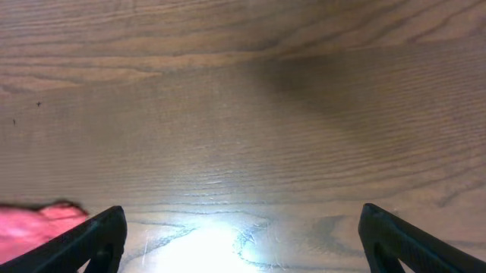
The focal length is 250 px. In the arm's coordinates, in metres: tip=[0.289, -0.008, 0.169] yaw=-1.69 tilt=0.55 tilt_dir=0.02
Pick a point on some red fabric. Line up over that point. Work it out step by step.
Red fabric: pixel (29, 227)
Going straight down, the gripper lands at: (255, 185)
Offset right in the picture: about -0.269 m
Offset up in the picture: about -0.053 m
Picture right, in the arm's axes = (cos(yaw), sin(yaw)) = (cos(-1.69), sin(-1.69)) = (-0.119, -0.993)
Picture up, in the arm's axes = (-sin(yaw), cos(yaw)) = (0.993, -0.119)
Move = offset right * picture right + offset up * picture up = -0.269 * (-0.119, -0.993) + (-0.053) * (0.993, -0.119) = (-0.021, 0.273) m
Goal = tip + move = (0.289, -0.008) + (-0.021, 0.273) = (0.268, 0.265) m
Distance to move = sqrt((-0.021)^2 + 0.273^2) = 0.274 m
Already lined up (within 0.02 m)? 0.274 >= 0.02, so no
